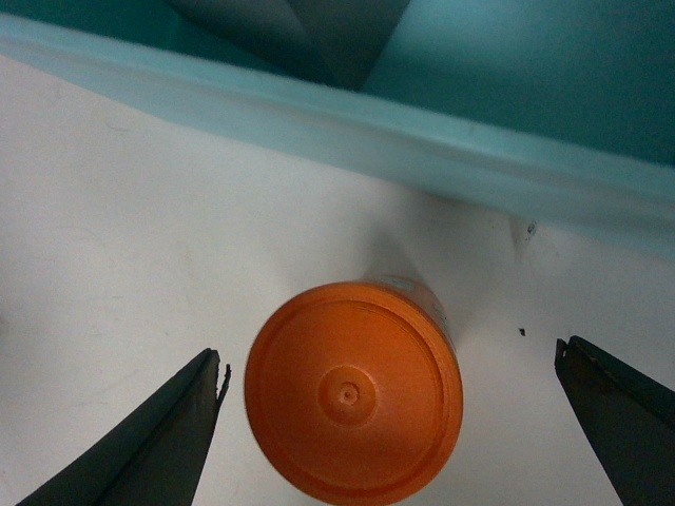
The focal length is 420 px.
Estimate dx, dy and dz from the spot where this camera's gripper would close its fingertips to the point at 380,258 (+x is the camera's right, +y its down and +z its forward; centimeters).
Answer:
(0.9, -2.2, 6.4)

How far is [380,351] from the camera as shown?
8.5 centimetres

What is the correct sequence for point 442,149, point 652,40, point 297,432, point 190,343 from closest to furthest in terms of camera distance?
point 442,149, point 297,432, point 652,40, point 190,343

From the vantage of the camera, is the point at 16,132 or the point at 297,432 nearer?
the point at 297,432

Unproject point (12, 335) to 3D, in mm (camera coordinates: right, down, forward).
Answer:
(-160, 38, 204)

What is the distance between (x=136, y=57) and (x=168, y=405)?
0.204ft

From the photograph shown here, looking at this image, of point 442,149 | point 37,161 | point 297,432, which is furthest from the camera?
point 37,161

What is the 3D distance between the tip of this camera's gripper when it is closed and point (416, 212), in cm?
7.7

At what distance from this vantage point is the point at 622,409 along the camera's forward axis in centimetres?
8.0

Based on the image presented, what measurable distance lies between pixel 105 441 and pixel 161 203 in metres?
0.134

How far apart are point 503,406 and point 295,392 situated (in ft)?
0.327

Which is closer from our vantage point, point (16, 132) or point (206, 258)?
point (206, 258)

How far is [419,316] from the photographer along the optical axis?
85mm

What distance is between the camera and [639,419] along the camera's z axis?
0.077 m

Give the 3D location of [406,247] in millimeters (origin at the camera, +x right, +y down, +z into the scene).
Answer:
(26, -4, 163)

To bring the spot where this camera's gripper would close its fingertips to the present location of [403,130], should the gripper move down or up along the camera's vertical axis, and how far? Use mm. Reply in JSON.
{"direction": "up", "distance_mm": 42}

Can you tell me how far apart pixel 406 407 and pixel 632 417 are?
42 mm

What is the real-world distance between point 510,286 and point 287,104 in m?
0.118

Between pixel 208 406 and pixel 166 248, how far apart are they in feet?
0.362

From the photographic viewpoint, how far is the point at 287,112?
0.246 feet

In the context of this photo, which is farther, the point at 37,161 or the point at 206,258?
the point at 37,161

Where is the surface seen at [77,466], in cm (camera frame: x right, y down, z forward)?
(-4.1, 3.2, 6.5)

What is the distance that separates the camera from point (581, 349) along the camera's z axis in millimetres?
93

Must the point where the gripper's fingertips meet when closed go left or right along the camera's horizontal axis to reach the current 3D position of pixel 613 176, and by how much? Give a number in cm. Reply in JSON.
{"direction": "right", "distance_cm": 3.0}

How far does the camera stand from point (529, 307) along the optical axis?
0.501 ft

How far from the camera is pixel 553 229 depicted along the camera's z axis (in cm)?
15.1

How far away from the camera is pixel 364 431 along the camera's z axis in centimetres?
8.6
